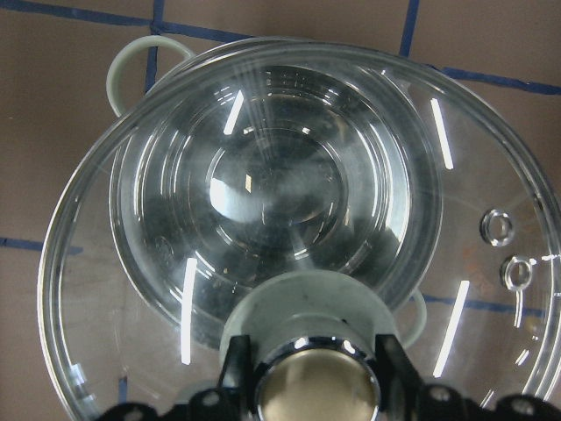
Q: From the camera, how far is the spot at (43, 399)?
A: Around 46.9 centimetres.
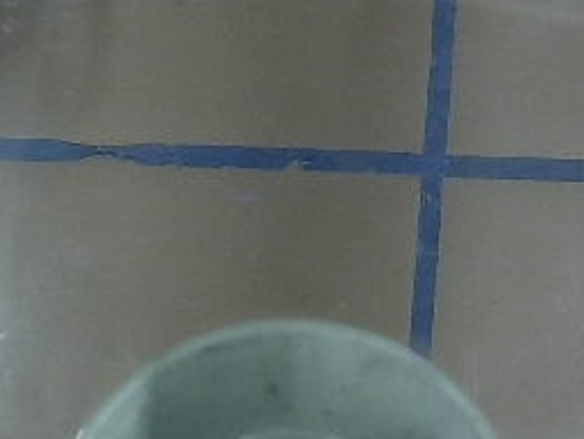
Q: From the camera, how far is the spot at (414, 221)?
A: Around 47.5 centimetres.
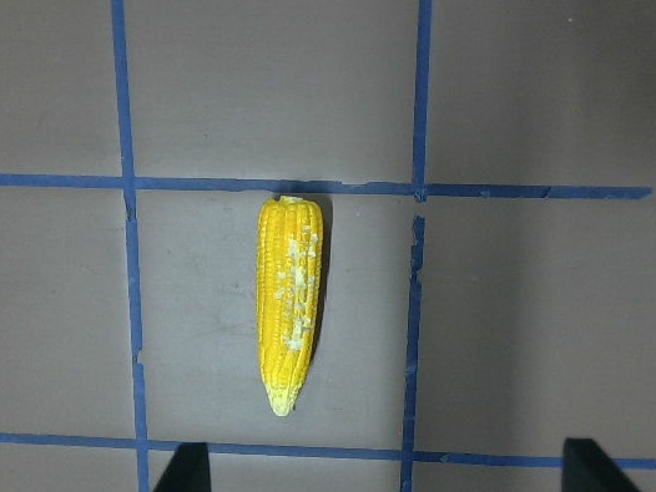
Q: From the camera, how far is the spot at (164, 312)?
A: Around 50.2 centimetres.
